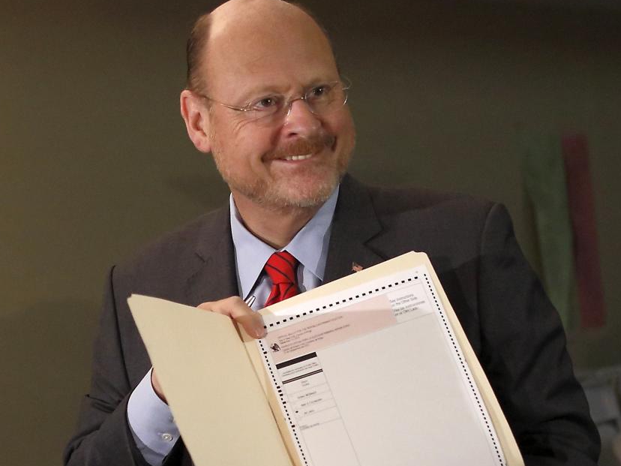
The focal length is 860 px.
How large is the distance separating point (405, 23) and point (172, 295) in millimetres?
1423

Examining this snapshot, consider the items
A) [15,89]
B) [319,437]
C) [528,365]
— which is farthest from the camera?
[15,89]

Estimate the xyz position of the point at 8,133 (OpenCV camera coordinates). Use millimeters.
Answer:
(-859, -284, 2440)

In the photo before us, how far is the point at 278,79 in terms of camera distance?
1.52 metres

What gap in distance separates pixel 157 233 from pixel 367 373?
147cm

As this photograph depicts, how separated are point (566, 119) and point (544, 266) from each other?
479mm

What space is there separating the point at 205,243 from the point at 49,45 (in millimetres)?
1063

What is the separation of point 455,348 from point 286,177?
46cm

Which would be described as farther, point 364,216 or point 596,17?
point 596,17

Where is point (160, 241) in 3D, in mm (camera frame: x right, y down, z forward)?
(-320, 18, 1828)

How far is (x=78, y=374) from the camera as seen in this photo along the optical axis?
252cm

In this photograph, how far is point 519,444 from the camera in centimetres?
146

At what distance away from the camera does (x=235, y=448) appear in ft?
3.77

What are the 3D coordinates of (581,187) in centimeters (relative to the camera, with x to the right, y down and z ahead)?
(88, -15, 282)

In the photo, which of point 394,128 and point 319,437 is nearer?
point 319,437

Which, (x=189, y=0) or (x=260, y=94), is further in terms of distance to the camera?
(x=189, y=0)

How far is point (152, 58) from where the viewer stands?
256cm

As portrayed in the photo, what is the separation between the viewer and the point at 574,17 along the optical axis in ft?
9.02

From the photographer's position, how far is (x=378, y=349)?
4.11 feet

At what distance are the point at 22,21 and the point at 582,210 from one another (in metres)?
1.82

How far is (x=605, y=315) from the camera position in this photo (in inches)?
111

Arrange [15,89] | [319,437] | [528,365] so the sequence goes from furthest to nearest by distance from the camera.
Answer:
[15,89]
[528,365]
[319,437]

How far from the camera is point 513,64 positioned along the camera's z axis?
2770 millimetres
